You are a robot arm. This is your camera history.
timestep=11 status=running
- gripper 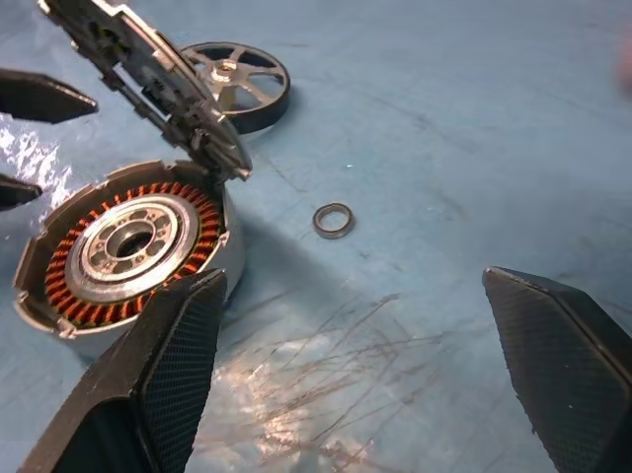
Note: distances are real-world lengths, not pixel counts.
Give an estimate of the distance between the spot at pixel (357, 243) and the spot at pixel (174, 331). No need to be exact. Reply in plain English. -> Close to 129 mm.
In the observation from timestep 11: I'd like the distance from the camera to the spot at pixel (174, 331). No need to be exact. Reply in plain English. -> I'd say 70 mm.
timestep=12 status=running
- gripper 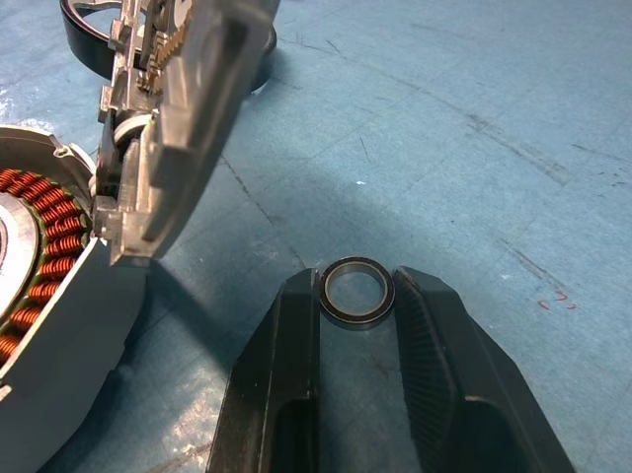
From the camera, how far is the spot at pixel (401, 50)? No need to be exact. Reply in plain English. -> Looks like 202 mm.
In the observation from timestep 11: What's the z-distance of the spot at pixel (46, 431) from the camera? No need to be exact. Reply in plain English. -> Estimated at 54 mm.
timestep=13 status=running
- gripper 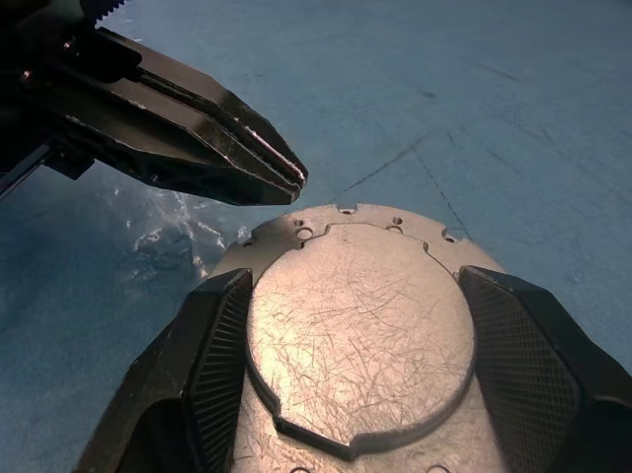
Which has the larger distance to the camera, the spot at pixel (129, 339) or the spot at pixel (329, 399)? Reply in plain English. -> The spot at pixel (129, 339) is the farther one.
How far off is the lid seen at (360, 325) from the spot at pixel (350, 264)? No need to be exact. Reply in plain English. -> It's about 19 mm.
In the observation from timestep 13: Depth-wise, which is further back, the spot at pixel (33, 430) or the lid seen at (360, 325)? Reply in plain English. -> The spot at pixel (33, 430), it's more distant.
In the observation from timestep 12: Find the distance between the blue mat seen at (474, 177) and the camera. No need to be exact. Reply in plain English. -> It's about 137 mm away.
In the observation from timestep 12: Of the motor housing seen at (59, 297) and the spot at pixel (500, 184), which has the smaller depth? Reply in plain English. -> The motor housing seen at (59, 297) is closer to the camera.
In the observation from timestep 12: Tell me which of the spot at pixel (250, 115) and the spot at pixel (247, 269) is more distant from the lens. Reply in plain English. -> The spot at pixel (250, 115) is further.
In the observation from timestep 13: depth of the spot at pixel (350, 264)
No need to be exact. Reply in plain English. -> Its depth is about 105 mm.
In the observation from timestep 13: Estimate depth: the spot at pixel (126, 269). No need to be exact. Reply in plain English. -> 156 mm.
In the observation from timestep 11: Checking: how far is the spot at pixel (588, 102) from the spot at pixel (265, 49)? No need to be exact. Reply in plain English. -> The distance is about 251 mm.
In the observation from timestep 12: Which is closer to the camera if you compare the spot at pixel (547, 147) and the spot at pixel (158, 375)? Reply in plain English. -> Pretty sure it's the spot at pixel (158, 375).
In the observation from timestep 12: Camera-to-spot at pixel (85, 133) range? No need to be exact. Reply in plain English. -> I'd say 162 mm.
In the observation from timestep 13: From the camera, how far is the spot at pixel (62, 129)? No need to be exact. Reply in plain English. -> Looks like 99 mm.
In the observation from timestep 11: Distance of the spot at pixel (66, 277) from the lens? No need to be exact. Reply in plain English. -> About 163 mm from the camera.
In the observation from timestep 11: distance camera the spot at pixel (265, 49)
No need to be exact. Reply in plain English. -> Roughly 344 mm from the viewpoint.
